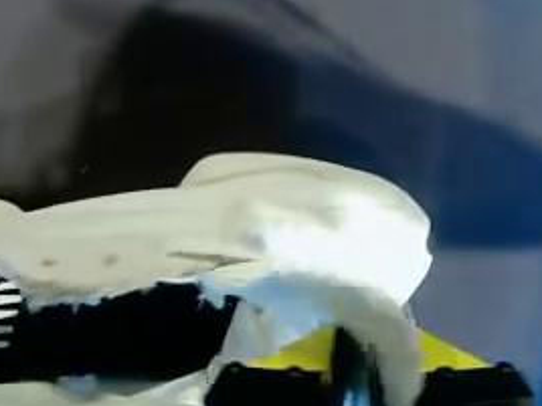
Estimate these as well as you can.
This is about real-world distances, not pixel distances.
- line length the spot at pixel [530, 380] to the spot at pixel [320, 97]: 330 millimeters
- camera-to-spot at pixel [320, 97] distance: 237 millimeters
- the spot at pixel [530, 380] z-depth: 327 millimeters
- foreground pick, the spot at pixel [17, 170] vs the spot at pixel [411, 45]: the spot at pixel [17, 170]
